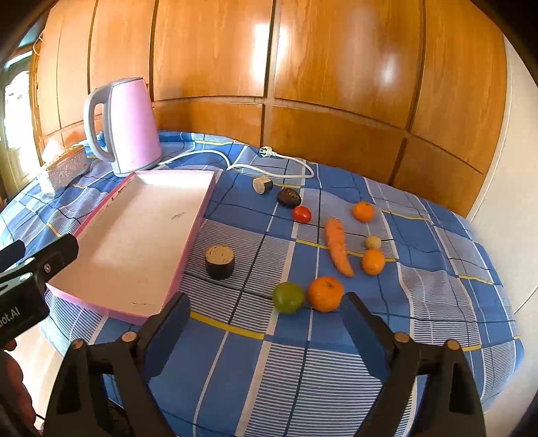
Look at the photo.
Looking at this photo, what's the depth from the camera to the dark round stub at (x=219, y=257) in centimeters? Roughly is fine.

23 centimetres.

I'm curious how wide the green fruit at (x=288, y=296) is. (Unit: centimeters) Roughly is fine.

3 centimetres.

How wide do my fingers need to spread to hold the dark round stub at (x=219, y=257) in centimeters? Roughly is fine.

3 centimetres.

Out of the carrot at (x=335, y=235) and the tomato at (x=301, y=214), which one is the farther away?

The tomato.

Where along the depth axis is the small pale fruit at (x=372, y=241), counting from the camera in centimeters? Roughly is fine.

29 centimetres.

